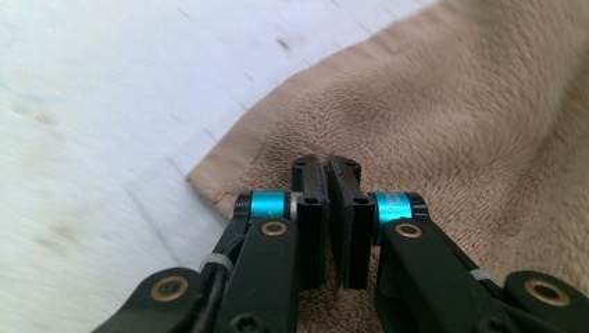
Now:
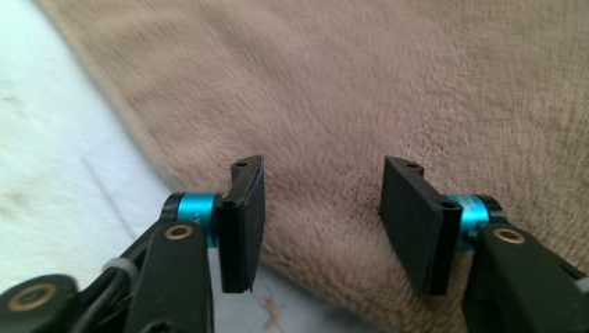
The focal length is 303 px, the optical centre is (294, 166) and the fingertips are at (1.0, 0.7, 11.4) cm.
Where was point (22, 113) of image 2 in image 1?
[58, 135]
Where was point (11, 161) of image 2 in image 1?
[53, 190]
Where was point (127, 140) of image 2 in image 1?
[171, 168]
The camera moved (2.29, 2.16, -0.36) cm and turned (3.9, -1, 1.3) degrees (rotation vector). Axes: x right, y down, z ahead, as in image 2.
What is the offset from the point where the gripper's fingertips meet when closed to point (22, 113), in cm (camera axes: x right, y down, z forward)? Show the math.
Match in image 1: (58, 135)
Lens distortion: small
Corrected for the turn = (58, 135) rotated by (-3.9, 1, -1.3) degrees = (67, 161)
Shift in y = 161 - 113 = 48 px
Pixels from centre = 161 - 166 = -5 px
Depth = (focal length · move down - pixels from centre · move ahead) / shift = (303 · 2.16 - (-5) · (-0.36)) / 48 = (654.48 - 1.8) / 48 = 652.68 / 48 = 13.6 cm
Right of the camera ≈ -12.4 cm
Down from the camera ≈ -2.4 cm
From the fingertips = (right, down, depth) - fingertips = (-12.4, -2.4, 13.6) - (1.0, 0.7, 11.4) = (-13.4, -3.1, 2.2) cm
Between the fingers? no
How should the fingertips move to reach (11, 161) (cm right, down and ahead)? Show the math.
Match in image 1: (53, 190)
Lens distortion: small
Corrected for the turn = (53, 190) rotated by (-3.9, 1, -1.3) degrees = (60, 216)
Shift in y = 216 - 161 = 55 px
Pixels from centre = 216 - 166 = 50 px
Depth = (focal length · move down - pixels from centre · move ahead) / shift = (303 · 2.16 - 50 · (-0.36)) / 55 = (654.48 - (-18)) / 55 = 672.48 / 55 = 12.2 cm
Right of the camera = (x - centre x) · depth / focal length = (11 - 294) · 12.2 / 303 = -11.4 cm
Down from the camera = (y - centre y) · depth / focal length = (161 - 166) · 12.2 / 303 = -0.2 cm
From the fingertips = (right, down, depth) - fingertips = (-11.4, -0.2, 12.2) - (1.0, 0.7, 11.4) = (-12.4, -0.9, 0.8) cm
Between the fingers? no
